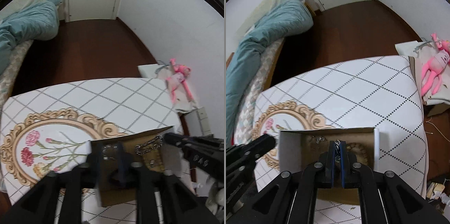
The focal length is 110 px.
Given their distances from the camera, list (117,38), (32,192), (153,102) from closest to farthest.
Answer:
(32,192) → (153,102) → (117,38)

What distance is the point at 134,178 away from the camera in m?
0.072

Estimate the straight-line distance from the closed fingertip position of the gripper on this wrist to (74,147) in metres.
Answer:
0.121

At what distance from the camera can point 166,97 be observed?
30.7 cm

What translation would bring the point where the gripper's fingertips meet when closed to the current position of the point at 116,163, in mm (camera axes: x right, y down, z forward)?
(16, 72, 85)

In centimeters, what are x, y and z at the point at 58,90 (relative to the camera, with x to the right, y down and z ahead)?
(-14.6, -6.1, 25.8)

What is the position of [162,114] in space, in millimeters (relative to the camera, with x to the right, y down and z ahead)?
(148, 5, 282)

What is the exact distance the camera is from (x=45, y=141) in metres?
0.206

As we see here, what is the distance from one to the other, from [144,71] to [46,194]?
29.53 inches

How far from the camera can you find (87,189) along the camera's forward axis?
182mm

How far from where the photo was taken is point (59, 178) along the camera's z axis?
2.54 inches

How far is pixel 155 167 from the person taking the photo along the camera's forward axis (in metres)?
0.220

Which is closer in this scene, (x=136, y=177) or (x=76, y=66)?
(x=136, y=177)

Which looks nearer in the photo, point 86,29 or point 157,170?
point 157,170

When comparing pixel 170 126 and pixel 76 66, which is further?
pixel 76 66

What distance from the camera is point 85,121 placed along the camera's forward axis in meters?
0.239

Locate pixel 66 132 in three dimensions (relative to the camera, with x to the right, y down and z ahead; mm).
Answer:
(-104, 47, 222)

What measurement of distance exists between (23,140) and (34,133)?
44 millimetres

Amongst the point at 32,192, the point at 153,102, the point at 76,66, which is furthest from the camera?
the point at 76,66

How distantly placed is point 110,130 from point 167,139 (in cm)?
12.9

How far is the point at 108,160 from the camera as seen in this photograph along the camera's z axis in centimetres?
21.3

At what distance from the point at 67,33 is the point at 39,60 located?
0.632 m

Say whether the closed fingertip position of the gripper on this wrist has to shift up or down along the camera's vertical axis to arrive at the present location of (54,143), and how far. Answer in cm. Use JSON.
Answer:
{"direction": "down", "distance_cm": 3.0}

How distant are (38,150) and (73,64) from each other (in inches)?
34.50

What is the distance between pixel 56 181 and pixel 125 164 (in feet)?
0.199

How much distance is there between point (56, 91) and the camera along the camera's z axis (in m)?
0.256

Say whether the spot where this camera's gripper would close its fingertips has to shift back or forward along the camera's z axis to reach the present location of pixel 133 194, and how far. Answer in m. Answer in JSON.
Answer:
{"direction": "forward", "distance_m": 0.020}
